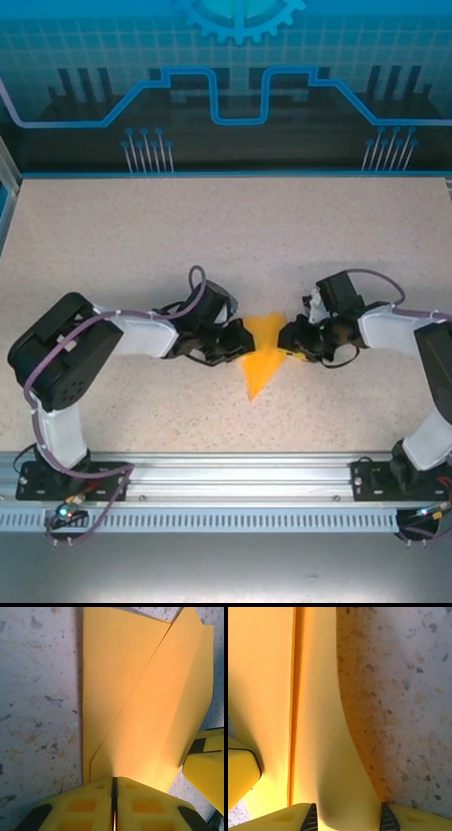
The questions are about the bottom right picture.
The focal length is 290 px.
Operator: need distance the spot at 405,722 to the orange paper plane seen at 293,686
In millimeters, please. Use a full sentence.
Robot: The direct distance between the spot at 405,722 and the orange paper plane seen at 293,686 works out to 42 mm.
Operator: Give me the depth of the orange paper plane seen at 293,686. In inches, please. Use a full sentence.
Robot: In camera coordinates, the orange paper plane seen at 293,686 has a depth of 3.9 in.
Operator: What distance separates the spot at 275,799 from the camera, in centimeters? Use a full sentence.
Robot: The range from the camera to the spot at 275,799 is 13.8 cm.
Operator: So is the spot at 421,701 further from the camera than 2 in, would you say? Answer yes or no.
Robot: Yes
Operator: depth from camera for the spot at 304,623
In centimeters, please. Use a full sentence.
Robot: Measured from the camera, the spot at 304,623 is 8.7 cm away.
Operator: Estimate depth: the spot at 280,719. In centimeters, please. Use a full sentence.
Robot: Looking through the camera, the spot at 280,719 is about 11.1 cm away.
